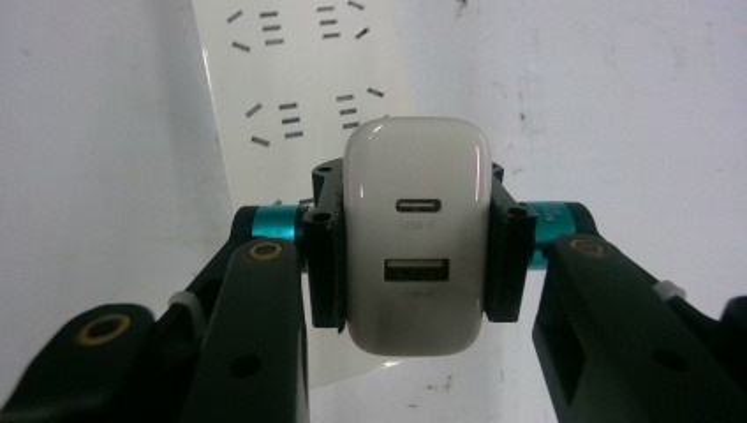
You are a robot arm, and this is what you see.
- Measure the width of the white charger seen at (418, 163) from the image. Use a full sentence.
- The true width of the white charger seen at (418, 163) is 3 cm.
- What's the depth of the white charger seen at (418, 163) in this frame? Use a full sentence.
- From where the picture was taken, the white charger seen at (418, 163) is about 9 cm away.
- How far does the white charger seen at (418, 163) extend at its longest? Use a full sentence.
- The physical length of the white charger seen at (418, 163) comes to roughly 6 cm.
